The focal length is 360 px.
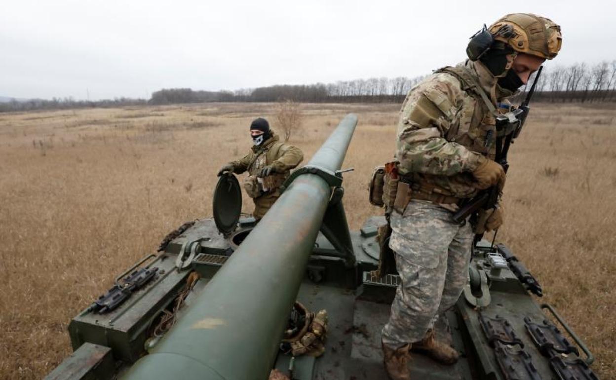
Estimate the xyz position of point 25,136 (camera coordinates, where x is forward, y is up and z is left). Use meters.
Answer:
(22.81, 3.44, 18.10)

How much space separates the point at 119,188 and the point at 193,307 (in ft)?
33.7

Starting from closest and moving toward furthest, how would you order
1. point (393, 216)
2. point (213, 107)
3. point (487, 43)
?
point (487, 43) → point (393, 216) → point (213, 107)

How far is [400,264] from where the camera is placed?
8.34 ft

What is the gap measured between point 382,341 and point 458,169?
136 centimetres

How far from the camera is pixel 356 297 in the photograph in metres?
3.34

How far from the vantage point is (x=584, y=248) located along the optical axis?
639cm

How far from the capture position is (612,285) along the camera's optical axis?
5309mm

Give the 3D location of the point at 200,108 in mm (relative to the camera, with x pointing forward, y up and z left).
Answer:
(62406, 14341, 18848)

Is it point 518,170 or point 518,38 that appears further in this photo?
point 518,170

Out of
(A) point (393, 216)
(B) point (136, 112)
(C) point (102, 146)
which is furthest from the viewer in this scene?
(B) point (136, 112)

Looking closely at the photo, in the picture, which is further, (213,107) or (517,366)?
(213,107)

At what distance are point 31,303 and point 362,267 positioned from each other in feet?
15.0

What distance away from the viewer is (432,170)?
2209 mm

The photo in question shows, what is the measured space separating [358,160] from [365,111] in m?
31.9

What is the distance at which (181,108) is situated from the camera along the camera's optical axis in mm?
62188

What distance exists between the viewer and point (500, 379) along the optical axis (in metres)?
2.24

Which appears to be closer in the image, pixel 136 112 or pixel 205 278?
pixel 205 278

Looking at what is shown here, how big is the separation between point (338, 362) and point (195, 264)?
174cm

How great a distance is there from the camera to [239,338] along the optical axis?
0.95 m

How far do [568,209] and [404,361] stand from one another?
773 centimetres

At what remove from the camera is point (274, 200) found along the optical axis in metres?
4.81

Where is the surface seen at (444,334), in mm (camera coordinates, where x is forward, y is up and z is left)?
(2879, -1169, -1105)
